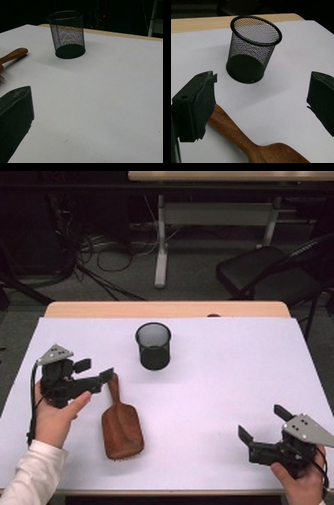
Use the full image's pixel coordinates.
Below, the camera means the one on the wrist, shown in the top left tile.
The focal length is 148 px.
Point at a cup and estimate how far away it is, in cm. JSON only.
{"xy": [67, 32], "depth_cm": 33.8}
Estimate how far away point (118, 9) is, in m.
1.781
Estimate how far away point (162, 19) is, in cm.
152.5
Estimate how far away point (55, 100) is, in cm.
25.6
